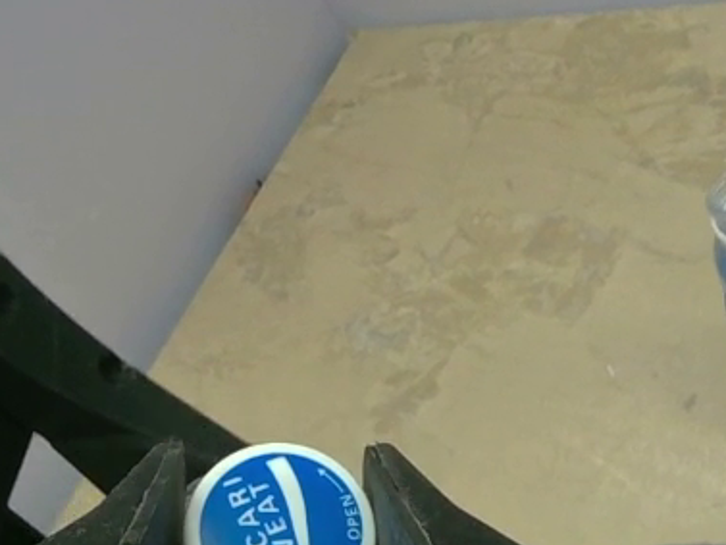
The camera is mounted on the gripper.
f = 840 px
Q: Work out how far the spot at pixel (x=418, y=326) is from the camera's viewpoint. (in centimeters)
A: 65.0 centimetres.
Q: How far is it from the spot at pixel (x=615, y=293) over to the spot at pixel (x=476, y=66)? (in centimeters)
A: 30.0 centimetres.
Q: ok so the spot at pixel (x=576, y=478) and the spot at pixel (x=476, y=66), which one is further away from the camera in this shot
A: The spot at pixel (x=476, y=66).
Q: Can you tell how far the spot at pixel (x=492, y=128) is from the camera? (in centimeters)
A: 73.1 centimetres.
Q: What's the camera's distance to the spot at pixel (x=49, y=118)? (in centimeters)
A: 71.1 centimetres.
